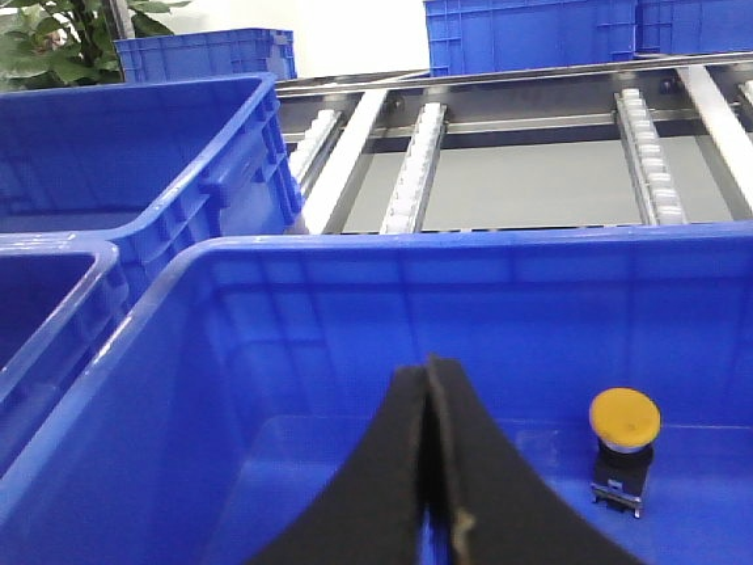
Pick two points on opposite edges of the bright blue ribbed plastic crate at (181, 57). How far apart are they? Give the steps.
Real size ~ 48.5 cm
Edges: (121, 57), (292, 53)
Size in the image = sqrt((292 - 121)**2 + (57 - 53)**2) = 171 px
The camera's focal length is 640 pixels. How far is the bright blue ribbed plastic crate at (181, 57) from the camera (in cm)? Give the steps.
Depth = focal length * real size / size in the image = 640 * 48.5 / 171 = 181.5 cm
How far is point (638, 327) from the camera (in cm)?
40.6
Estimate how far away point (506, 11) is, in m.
1.35
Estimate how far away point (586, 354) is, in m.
0.42
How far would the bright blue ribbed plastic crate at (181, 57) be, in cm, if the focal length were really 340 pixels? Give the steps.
Depth = focal length * real size / size in the image = 340 * 48.5 / 171 = 96.4 cm
